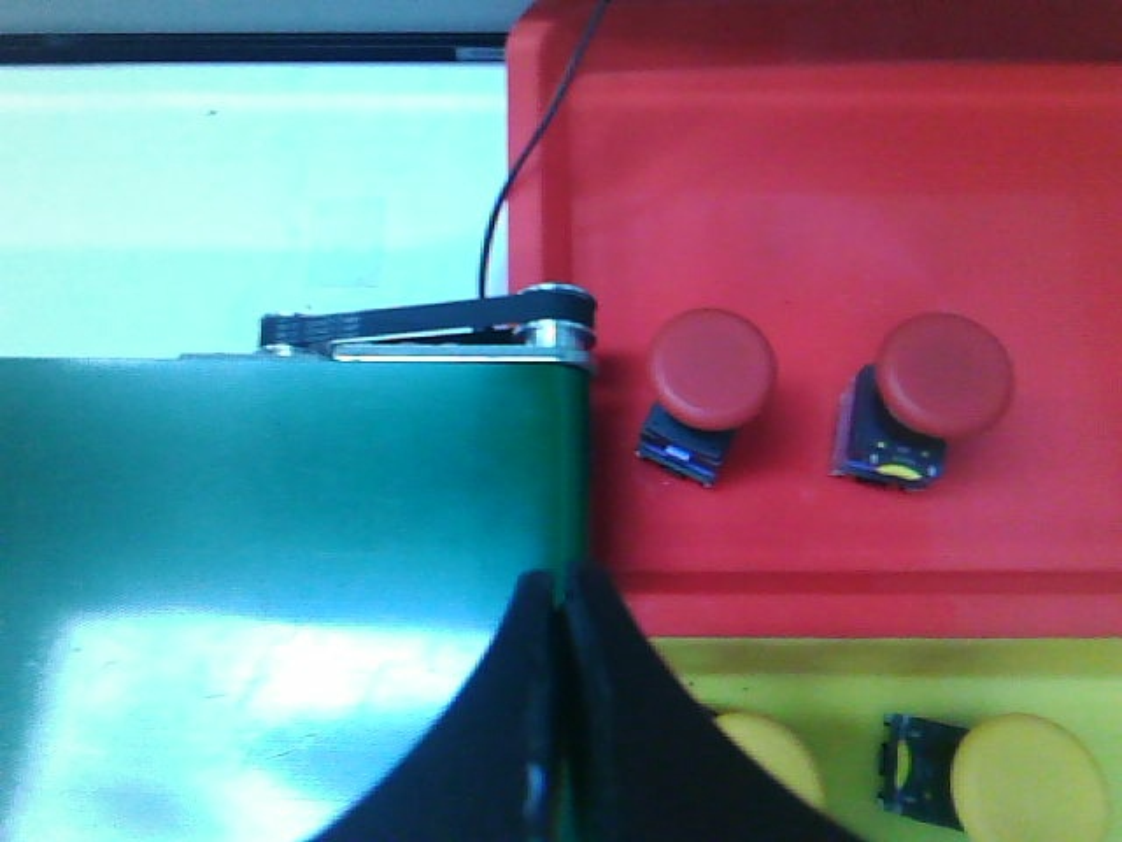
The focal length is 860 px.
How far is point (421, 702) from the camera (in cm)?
23.6
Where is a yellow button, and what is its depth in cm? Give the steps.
Location: (1026, 781)
Edge pixels: (952, 777), (1103, 777)
Size in pixels = 1103 − 952 = 151 px
Real size ≈ 3.7 cm
Distance from the camera = focal length × real size ÷ size in pixels = 860 × 3.7 ÷ 151 = 21.1 cm
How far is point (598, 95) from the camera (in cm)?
37.2
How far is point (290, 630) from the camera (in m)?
0.243
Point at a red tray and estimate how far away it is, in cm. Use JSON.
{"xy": [828, 171], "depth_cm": 35.9}
